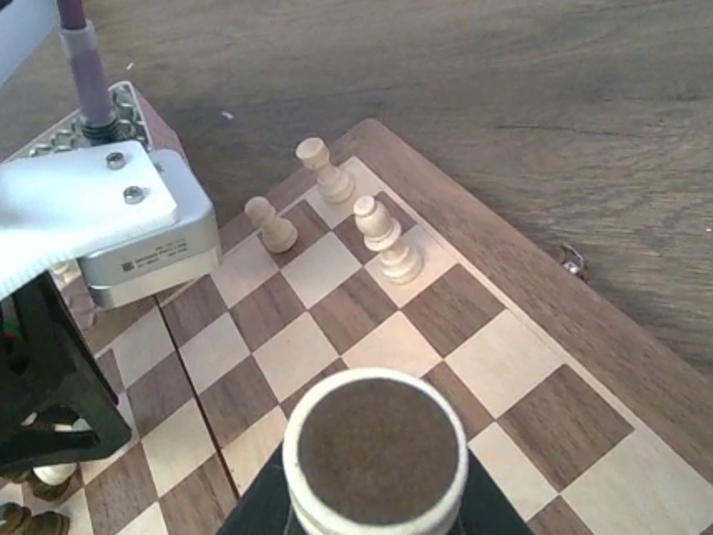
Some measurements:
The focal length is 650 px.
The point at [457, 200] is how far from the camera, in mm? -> About 277 mm
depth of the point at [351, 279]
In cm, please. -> About 27.6 cm
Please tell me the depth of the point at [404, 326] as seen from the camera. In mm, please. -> About 250 mm
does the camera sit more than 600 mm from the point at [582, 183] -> No
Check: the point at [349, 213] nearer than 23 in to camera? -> Yes
